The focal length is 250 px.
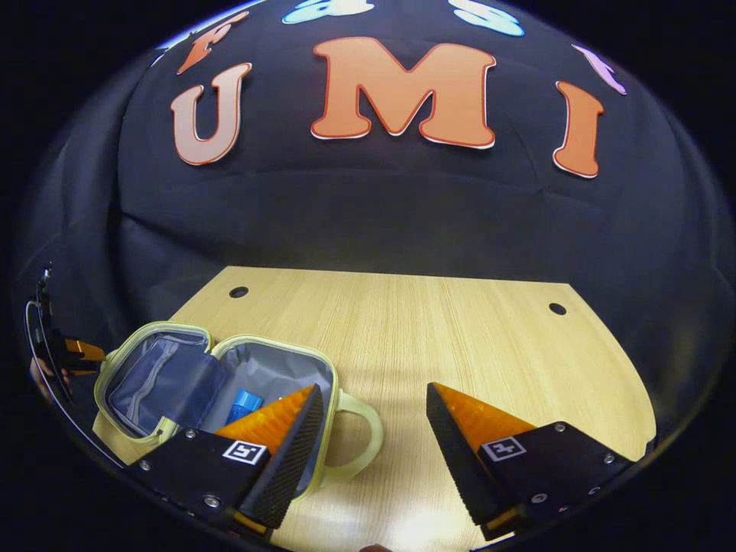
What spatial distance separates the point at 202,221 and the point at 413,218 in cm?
55.7

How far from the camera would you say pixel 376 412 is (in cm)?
28.5

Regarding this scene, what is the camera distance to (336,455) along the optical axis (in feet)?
0.781

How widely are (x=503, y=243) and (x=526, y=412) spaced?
0.414m

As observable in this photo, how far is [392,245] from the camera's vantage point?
1.841ft

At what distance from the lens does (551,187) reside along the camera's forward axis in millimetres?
386

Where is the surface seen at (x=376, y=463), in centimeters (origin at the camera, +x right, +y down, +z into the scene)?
(0.9, 27.4, 22.8)

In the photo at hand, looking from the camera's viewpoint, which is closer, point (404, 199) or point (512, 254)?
point (404, 199)

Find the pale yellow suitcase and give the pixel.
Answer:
[146,334]

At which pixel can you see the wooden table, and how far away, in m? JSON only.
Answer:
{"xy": [459, 336], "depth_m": 0.435}

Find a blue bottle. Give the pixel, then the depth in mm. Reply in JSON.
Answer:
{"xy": [246, 402], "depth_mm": 271}

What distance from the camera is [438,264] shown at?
582 mm

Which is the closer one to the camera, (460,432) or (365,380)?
(460,432)

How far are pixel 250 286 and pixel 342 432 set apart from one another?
47.3 centimetres

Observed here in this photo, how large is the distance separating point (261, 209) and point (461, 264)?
50.5 centimetres

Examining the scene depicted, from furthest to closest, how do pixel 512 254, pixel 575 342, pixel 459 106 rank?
pixel 512 254
pixel 575 342
pixel 459 106

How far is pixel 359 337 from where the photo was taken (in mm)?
444

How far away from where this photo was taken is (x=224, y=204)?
51.5 centimetres

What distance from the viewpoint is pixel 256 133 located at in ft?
1.287

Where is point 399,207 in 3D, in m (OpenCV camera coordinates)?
(0.064, -0.161, 0.490)
